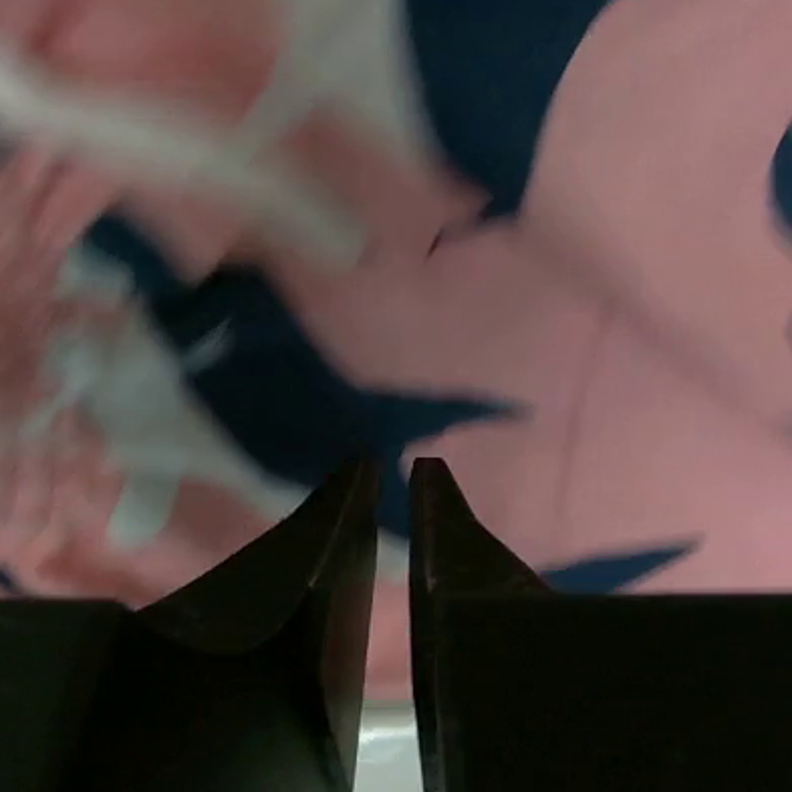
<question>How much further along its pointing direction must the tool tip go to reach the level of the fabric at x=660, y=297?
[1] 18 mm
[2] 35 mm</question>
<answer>2</answer>
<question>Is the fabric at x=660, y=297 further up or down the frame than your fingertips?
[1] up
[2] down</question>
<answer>1</answer>
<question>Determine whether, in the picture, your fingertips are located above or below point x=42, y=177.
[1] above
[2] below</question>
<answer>2</answer>
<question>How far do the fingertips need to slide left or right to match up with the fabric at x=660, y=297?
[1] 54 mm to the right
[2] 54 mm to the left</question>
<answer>1</answer>
